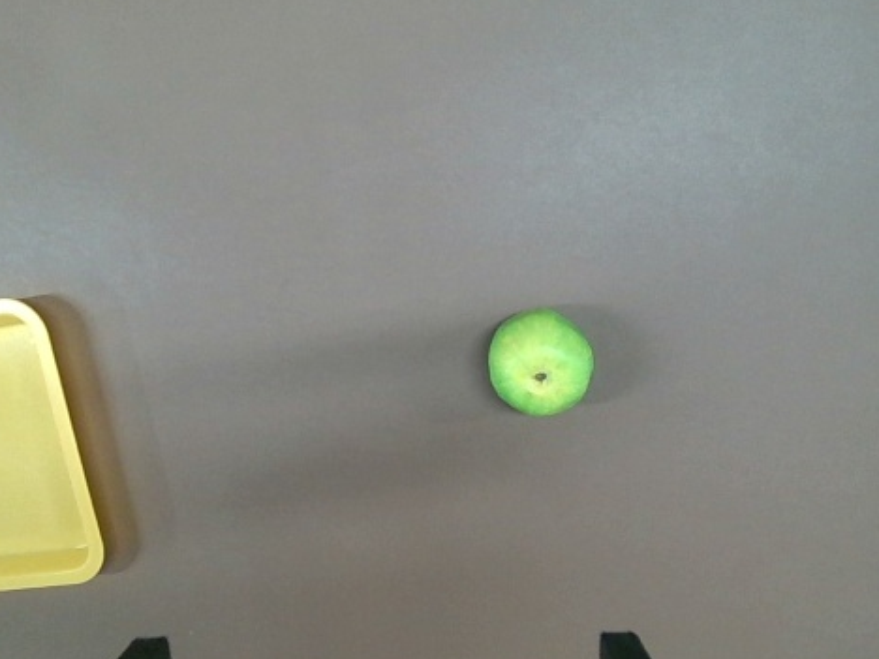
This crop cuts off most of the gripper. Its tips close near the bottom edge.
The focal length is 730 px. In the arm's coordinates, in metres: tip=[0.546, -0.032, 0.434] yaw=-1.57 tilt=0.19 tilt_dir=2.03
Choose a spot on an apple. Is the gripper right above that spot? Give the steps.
Apple: at (539, 357)
Spot straight below the gripper: (503, 365)
Gap right in the image ≈ 0.025 m
Gap up in the image ≈ 0.007 m
Image right, in the arm's axes = (cos(yaw), sin(yaw)) = (cos(-1.57), sin(-1.57)) = (0.001, -1.000)
Image up, in the arm's axes = (-sin(yaw), cos(yaw)) = (1.000, 0.001)
Move = gap right × image right + gap up × image up = 0.025 × (0.001, -1.000) + 0.007 × (1.000, 0.001) = (0.007, -0.025) m
Target = tip + move = (0.546, -0.032) + (0.007, -0.025) = (0.553, -0.057) m
Distance to move = √(0.007² + (-0.025)²) = 0.026 m
Lined up (within 0.02 m)? 0.026 ≥ 0.02, so no
